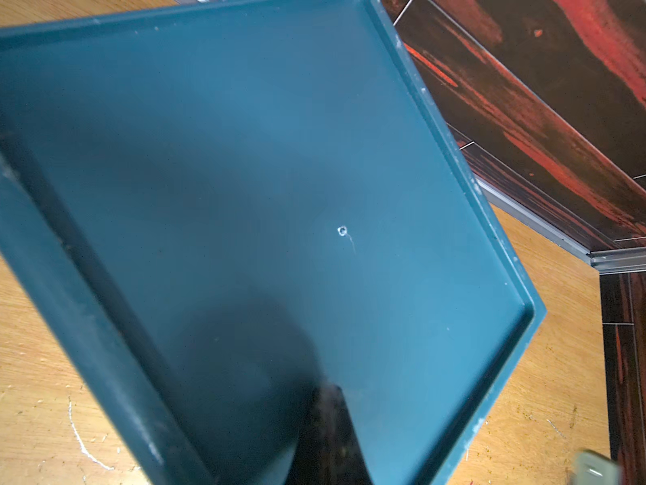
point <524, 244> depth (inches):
22
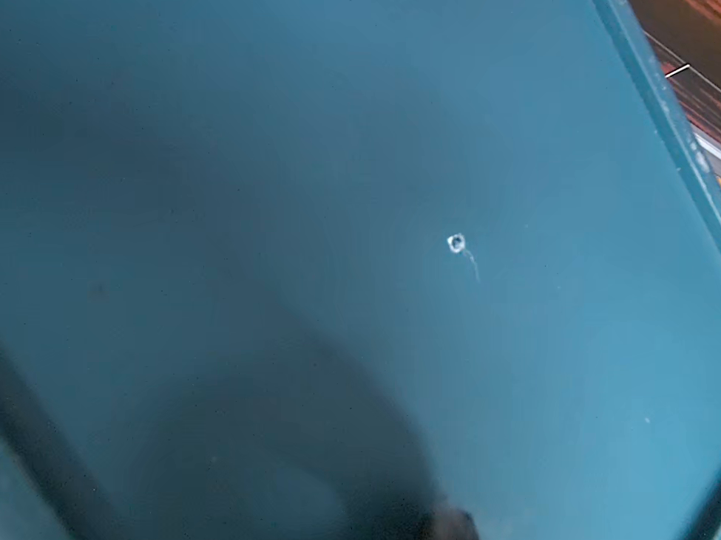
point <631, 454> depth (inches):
5
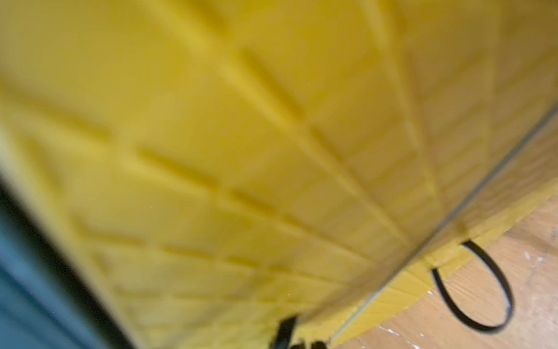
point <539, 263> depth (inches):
5
